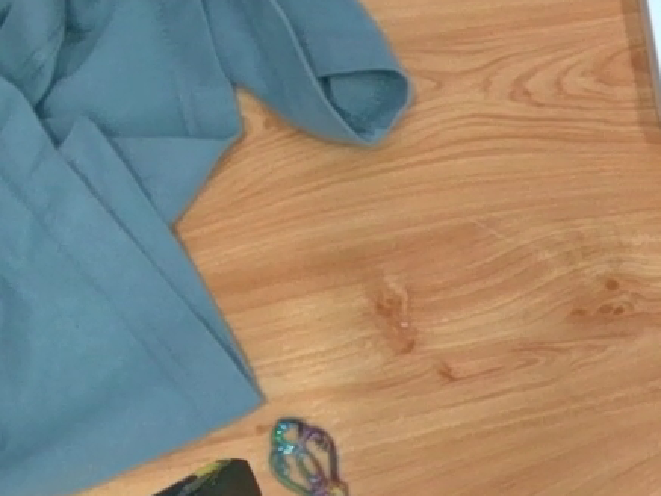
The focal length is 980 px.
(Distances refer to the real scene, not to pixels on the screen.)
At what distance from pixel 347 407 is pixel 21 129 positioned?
0.537 feet

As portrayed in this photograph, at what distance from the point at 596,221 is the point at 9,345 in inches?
9.29

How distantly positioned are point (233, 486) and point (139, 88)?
1.041 ft

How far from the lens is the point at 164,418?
0.391m

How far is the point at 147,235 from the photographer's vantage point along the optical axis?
0.413 meters

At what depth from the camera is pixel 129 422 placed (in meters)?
0.390

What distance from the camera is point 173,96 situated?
437 millimetres

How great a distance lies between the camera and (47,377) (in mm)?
402

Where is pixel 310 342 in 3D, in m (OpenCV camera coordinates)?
(-0.007, 0.038, 0.405)

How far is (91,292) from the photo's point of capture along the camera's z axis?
1.339 ft

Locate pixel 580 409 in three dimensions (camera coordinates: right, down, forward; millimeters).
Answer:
(101, 65, 385)

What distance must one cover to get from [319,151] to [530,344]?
12.0 centimetres

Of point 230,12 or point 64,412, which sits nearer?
point 64,412

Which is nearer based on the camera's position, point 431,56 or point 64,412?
point 64,412

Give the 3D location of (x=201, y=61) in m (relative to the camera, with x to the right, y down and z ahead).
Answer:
(-0.050, -0.075, 0.435)

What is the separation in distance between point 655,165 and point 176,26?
207 millimetres

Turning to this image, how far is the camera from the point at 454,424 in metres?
0.389

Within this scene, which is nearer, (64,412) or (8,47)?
(64,412)

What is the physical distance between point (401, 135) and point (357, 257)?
5.7 centimetres

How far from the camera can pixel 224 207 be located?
42.6 cm

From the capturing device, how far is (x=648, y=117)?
421mm
